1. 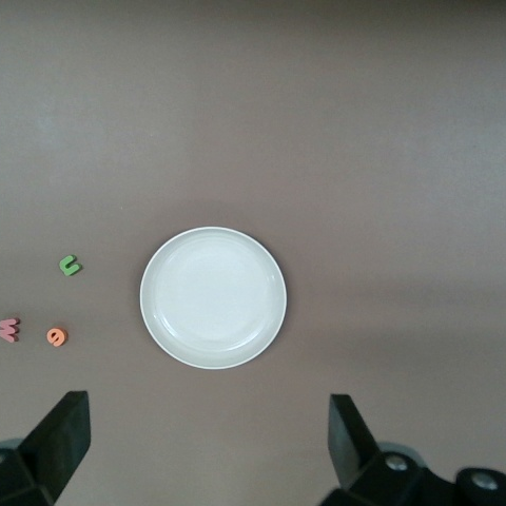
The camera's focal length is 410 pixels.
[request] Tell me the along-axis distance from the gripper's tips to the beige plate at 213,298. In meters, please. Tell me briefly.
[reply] About 0.40 meters, forward only.
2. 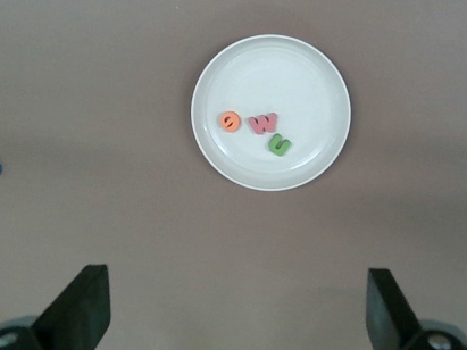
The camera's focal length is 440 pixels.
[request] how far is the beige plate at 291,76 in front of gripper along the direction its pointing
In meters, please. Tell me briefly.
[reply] Estimated 0.40 meters.
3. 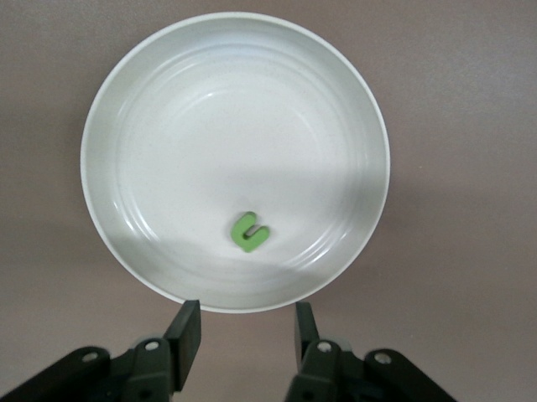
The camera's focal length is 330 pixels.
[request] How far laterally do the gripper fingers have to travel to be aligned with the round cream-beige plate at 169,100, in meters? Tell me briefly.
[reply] About 0.05 meters to the left, I think.
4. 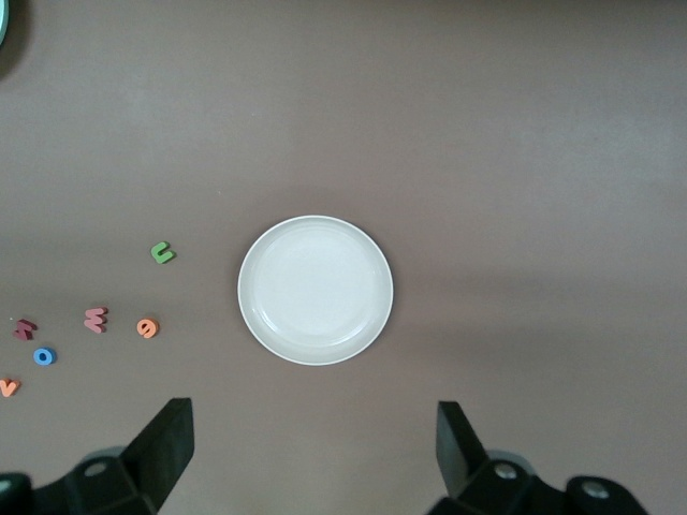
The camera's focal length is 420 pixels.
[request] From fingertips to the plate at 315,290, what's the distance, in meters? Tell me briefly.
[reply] Looks like 0.39 meters.
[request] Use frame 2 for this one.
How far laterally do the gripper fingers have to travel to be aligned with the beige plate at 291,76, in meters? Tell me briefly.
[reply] My estimate is 0.04 meters to the right.
